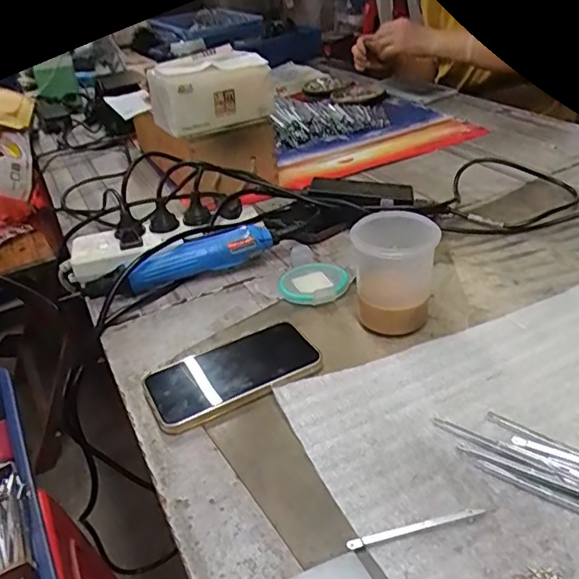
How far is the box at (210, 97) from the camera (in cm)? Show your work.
Edges: (151, 108), (271, 74)
Real size ≈ 16.9 cm
Apparent size = sqrt((271 - 151)^2 + (108 - 74)^2) = 125 px
Focal length ≈ 550 px
Distance from the camera = focal length * real size / apparent size = 550 * 16.9 / 125 = 74.4 cm
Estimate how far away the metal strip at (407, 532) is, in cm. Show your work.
Edges: (347, 547), (482, 509)
Real size ≈ 8.9 cm
Apparent size = sqrt((482 - 347)^2 + (547 - 509)^2) = 140 px
Distance from the camera = focal length * real size / apparent size = 550 * 8.9 / 140 = 35.0 cm
